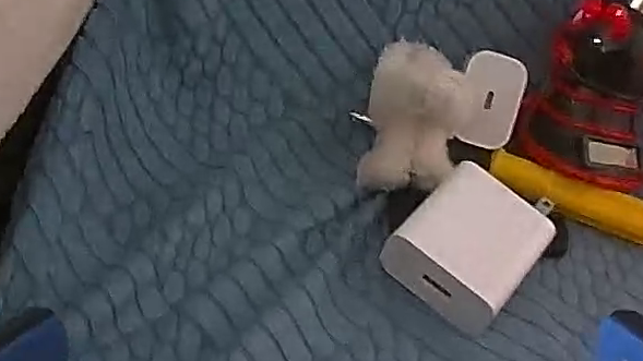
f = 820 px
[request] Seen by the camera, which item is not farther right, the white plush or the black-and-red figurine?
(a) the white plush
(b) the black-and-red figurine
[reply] (a)
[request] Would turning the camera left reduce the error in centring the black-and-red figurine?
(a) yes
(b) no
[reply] (b)
